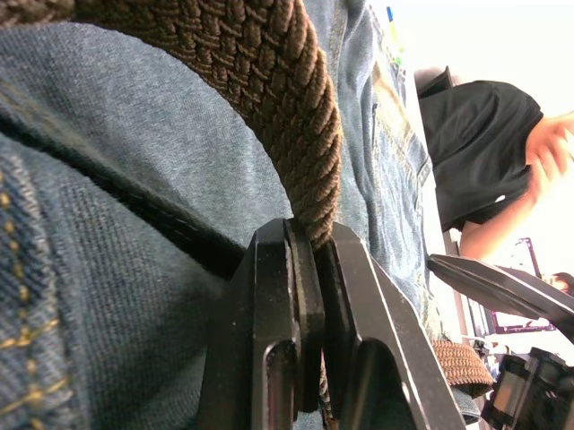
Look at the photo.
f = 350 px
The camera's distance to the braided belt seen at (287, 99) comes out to 6.8 centimetres.
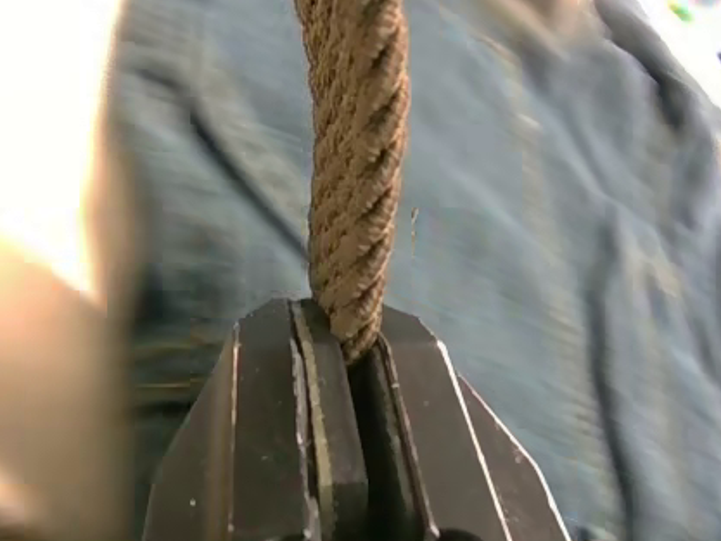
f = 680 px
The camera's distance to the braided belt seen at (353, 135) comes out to 7.0 centimetres.
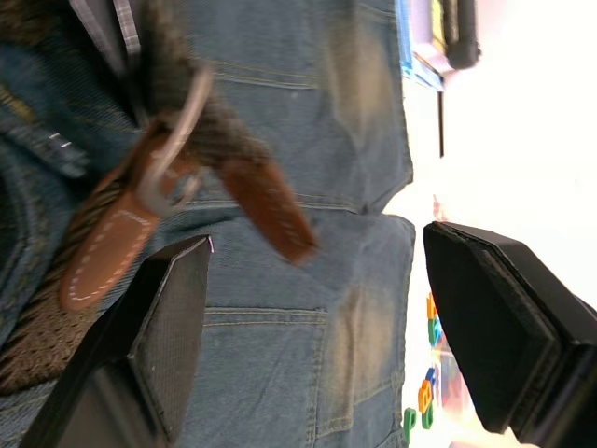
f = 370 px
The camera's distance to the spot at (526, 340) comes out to 6.2 centimetres.
